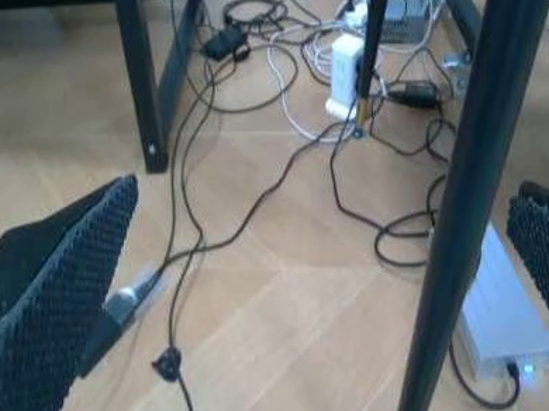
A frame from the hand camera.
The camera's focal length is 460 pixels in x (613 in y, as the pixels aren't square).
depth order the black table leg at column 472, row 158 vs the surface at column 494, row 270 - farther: surface at column 494, row 270
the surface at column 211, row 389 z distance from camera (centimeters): 81
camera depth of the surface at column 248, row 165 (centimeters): 119
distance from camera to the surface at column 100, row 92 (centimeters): 146
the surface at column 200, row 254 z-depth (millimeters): 1007
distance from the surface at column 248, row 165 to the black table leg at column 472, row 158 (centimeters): 83
